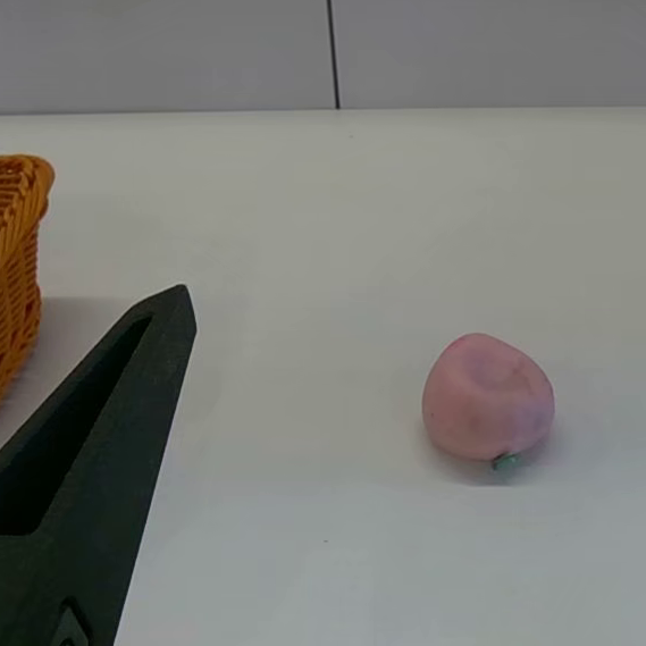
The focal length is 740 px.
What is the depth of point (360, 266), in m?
0.48
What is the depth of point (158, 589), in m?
0.30
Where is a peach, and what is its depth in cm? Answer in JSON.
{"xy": [486, 389], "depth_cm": 31.6}
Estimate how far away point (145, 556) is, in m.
0.31
